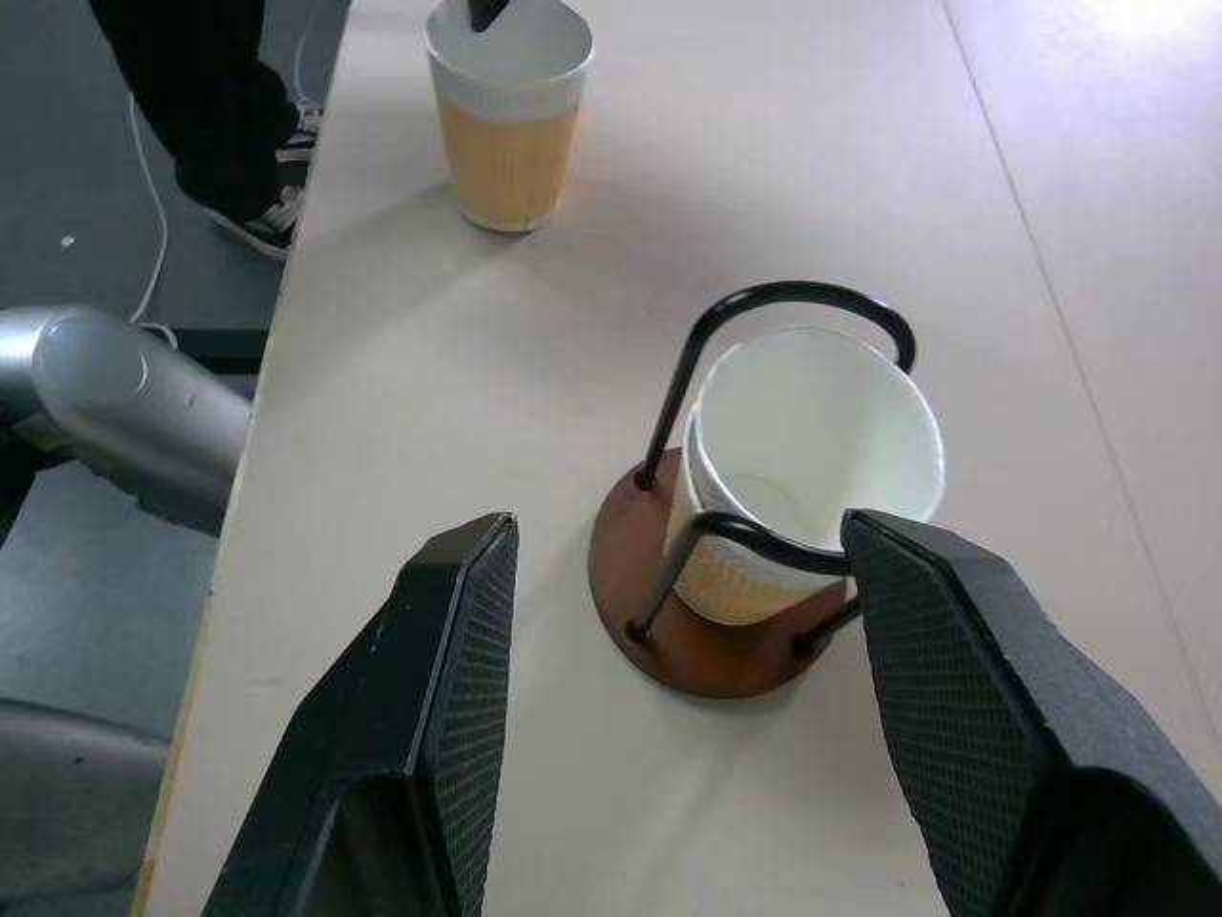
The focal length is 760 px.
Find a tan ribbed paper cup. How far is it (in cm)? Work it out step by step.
Location: (499, 191)
Endpoints: (440, 115), (575, 115)
Apparent size = 575 − 440 = 135 px
Physical size ≈ 5.9 cm
Distance from the camera = focal length × physical size / apparent size = 760 × 5.9 / 135 = 33.2 cm
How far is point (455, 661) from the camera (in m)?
0.068
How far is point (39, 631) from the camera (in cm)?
97.7
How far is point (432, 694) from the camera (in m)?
0.064
